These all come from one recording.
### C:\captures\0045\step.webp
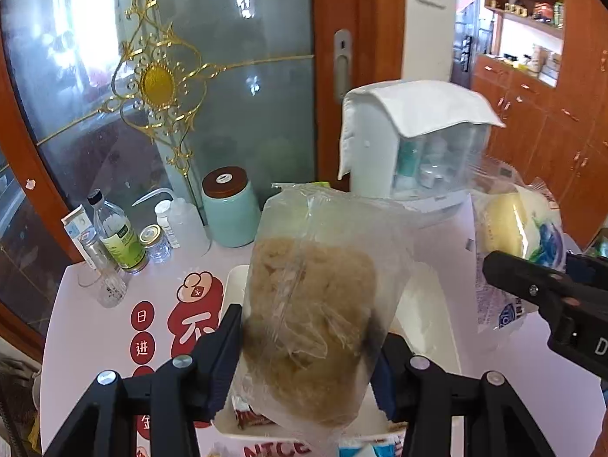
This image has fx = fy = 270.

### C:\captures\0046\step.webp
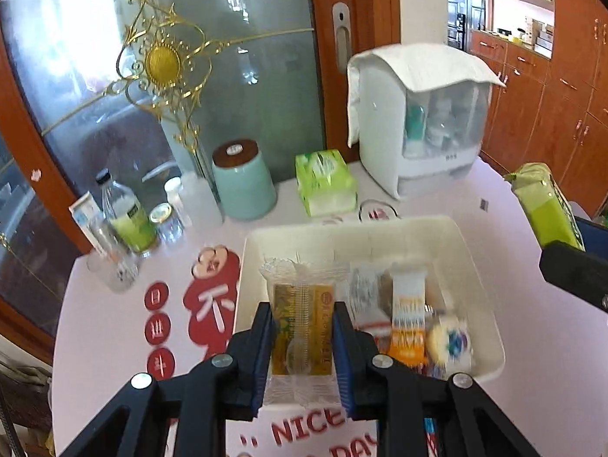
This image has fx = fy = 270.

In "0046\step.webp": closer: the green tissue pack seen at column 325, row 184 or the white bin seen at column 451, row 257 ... the white bin
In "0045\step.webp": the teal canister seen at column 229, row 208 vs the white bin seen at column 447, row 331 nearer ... the white bin
